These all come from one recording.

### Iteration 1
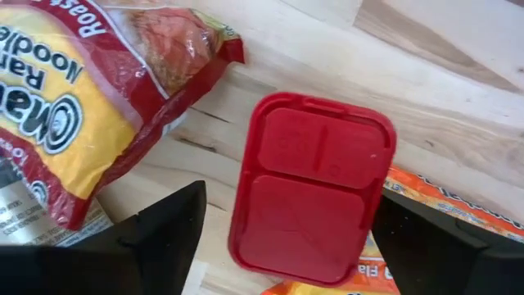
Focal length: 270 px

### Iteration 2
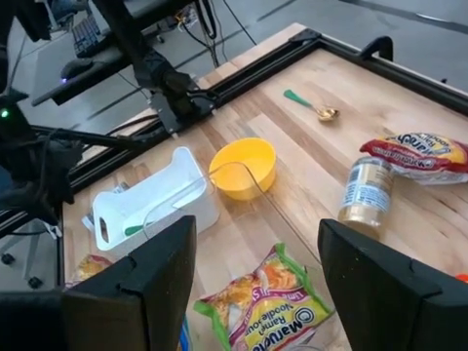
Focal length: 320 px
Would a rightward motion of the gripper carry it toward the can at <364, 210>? Yes
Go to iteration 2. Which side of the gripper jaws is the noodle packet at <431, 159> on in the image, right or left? Right
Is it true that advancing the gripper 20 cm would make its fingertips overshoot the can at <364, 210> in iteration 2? No
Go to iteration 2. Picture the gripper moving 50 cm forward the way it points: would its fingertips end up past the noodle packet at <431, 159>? Yes
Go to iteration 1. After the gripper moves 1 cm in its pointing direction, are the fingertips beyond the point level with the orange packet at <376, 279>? No
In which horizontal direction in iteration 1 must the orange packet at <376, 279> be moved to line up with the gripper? Left
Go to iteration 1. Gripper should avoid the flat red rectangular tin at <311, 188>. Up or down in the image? Down
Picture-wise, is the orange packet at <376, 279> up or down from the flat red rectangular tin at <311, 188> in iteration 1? Down
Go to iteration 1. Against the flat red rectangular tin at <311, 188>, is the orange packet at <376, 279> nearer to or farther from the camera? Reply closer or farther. Farther
